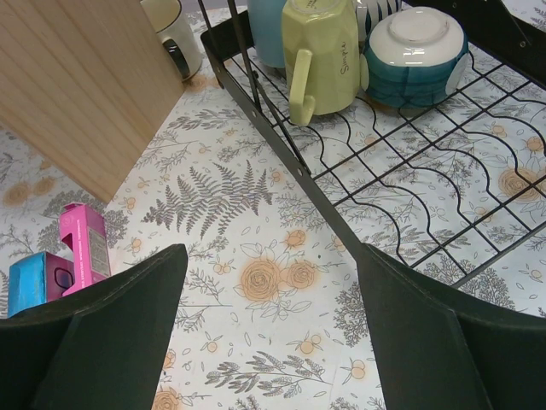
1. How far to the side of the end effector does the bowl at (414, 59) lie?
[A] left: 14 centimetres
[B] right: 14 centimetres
[B]
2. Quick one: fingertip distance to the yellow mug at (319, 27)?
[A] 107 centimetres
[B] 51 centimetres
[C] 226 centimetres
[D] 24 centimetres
[D]
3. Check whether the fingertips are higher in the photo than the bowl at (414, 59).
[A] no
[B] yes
[A]
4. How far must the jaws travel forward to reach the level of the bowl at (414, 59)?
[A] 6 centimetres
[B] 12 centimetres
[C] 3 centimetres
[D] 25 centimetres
[D]
